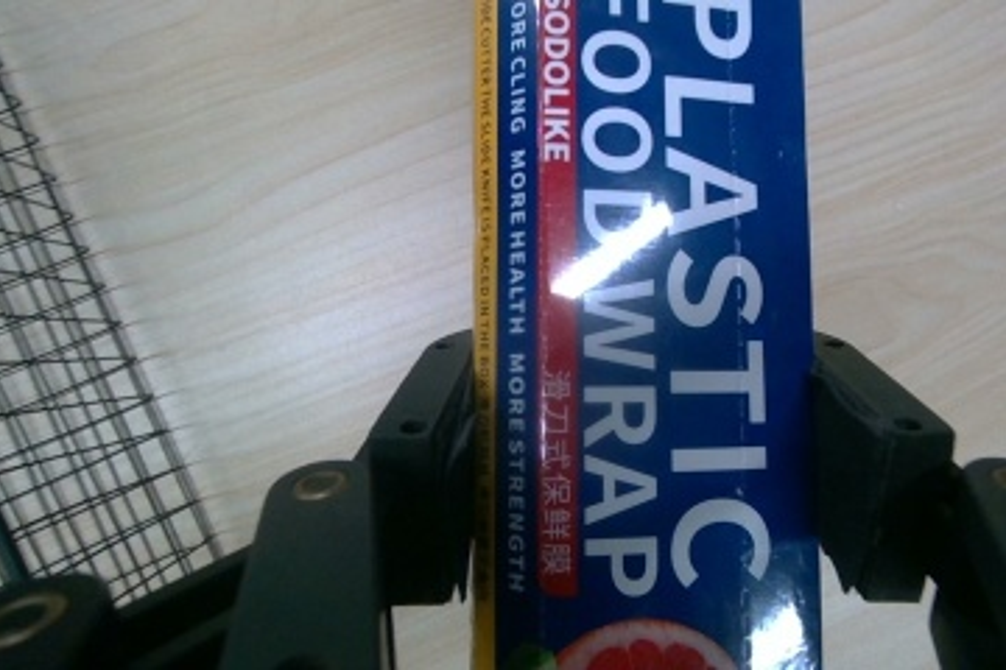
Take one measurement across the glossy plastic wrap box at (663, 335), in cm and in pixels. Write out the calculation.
True span ≈ 4.8 cm
Endpoints: (476, 335), (808, 335)
Span in pixels = 808 − 476 = 332 px
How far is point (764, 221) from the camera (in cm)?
8.9
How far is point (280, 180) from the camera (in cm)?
20.9
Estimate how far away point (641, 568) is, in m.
0.080
